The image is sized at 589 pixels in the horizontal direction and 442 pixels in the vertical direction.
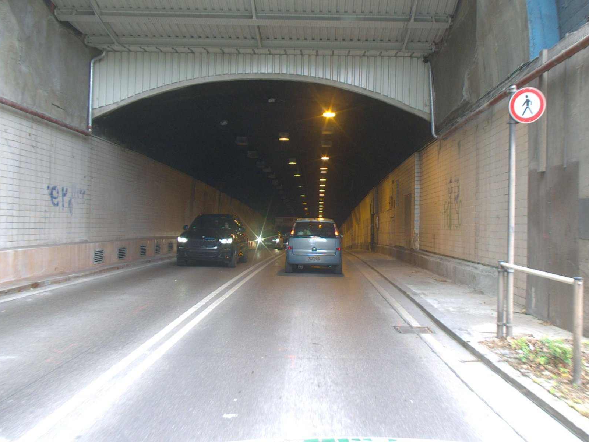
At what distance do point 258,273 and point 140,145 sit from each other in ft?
25.0

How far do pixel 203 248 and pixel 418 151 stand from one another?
317 inches

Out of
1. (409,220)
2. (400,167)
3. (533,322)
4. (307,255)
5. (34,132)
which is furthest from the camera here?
(400,167)

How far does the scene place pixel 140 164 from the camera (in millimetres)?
21925

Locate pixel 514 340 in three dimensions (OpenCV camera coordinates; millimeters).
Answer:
(2624, 1361, 6995)

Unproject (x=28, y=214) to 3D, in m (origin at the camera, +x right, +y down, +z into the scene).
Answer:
(-6.00, -0.13, 13.69)

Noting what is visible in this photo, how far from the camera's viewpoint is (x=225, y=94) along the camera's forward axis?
60.4ft

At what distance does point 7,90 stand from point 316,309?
26.0ft

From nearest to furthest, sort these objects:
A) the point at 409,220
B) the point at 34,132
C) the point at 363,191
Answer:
the point at 34,132, the point at 409,220, the point at 363,191

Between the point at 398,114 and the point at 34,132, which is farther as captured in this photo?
the point at 398,114

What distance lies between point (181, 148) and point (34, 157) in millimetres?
11656

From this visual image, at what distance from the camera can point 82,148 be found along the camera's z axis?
16648 millimetres

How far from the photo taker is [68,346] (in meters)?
7.00

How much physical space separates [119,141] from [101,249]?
14.2 ft

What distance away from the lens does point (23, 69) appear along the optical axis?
1332 cm

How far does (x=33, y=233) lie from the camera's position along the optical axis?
14.0 meters

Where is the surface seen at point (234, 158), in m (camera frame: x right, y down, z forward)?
(-3.24, -3.23, 32.20)

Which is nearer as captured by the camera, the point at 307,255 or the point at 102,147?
the point at 307,255

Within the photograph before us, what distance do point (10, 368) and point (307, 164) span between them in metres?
33.4

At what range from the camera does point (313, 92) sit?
18.1 meters

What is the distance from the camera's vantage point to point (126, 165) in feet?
67.2

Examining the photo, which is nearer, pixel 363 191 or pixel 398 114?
pixel 398 114

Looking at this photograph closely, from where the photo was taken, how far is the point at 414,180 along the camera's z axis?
20.6 metres
